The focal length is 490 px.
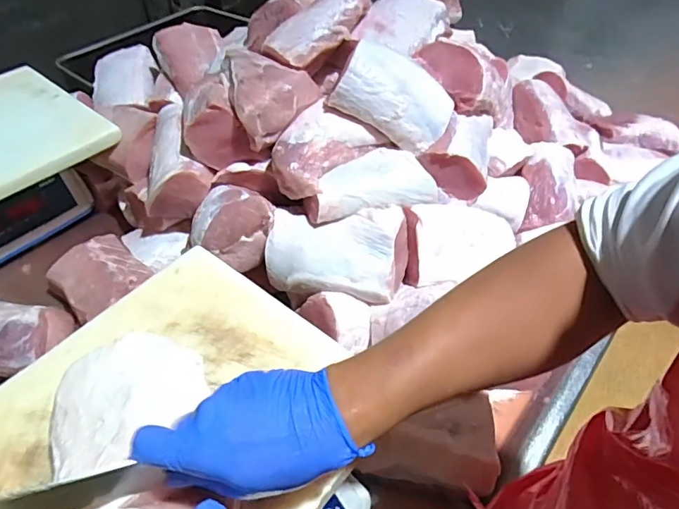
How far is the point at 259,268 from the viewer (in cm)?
68.6

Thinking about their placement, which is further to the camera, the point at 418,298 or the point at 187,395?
the point at 418,298

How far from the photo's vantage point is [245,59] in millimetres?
720

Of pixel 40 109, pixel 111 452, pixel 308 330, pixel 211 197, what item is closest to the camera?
pixel 111 452

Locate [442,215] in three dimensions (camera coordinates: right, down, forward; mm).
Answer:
(146, -55, 691)

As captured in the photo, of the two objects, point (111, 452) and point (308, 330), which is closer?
point (111, 452)

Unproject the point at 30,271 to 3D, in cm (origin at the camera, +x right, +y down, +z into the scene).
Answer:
(-51.1, 2.7, 80.9)

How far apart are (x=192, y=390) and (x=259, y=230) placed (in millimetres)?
289

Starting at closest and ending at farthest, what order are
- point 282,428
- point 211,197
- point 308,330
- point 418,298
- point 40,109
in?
point 282,428, point 308,330, point 418,298, point 211,197, point 40,109

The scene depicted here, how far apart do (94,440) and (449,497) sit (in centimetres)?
38.6

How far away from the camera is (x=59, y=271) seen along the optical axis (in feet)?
2.418

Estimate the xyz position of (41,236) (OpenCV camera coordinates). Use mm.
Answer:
(-512, -31, 840)

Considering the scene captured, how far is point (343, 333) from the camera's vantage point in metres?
0.616

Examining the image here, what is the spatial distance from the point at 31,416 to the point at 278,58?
55.4 centimetres

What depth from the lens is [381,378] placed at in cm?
31.6

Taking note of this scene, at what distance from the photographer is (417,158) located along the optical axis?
0.676 meters

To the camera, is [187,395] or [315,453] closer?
[315,453]

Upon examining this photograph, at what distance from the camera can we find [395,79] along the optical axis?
66.1cm

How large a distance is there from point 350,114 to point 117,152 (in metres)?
0.391

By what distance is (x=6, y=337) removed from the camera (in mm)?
645

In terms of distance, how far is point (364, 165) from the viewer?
2.154 feet

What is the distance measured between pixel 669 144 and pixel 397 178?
0.650 m

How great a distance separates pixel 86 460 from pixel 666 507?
0.365m
